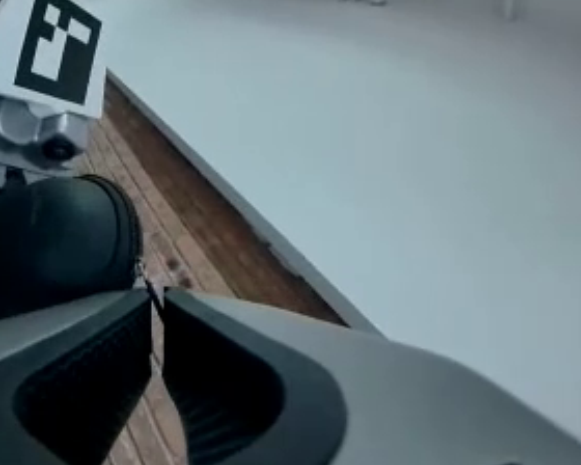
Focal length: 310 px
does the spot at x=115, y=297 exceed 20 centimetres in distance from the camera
No.
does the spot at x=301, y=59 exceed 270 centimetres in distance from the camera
No.
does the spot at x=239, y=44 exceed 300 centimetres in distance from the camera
No.
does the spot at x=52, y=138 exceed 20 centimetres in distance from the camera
No.
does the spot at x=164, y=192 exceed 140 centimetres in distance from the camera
No.
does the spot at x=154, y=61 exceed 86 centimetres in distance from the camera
Yes.
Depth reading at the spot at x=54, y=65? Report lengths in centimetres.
10.3
